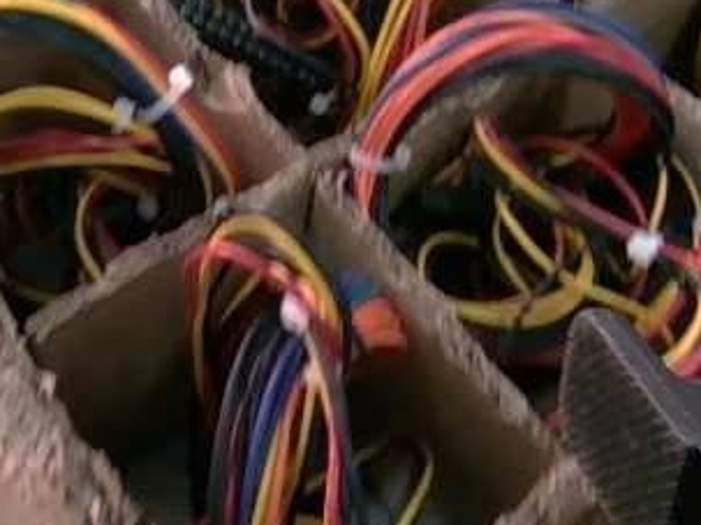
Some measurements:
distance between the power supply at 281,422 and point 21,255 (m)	0.12
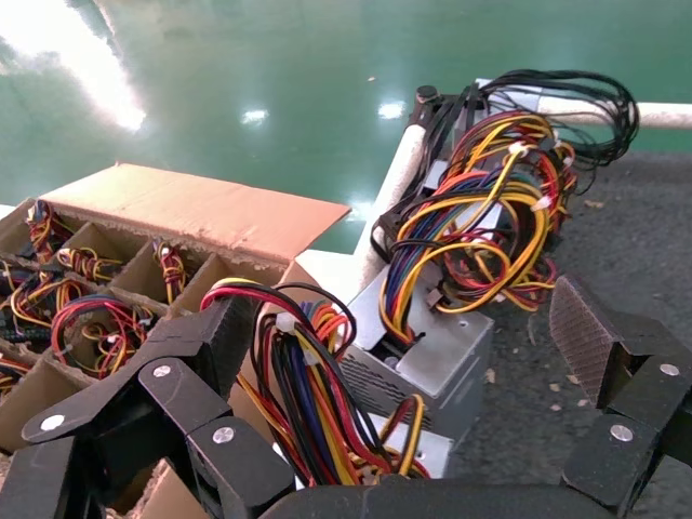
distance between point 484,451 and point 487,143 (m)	0.24
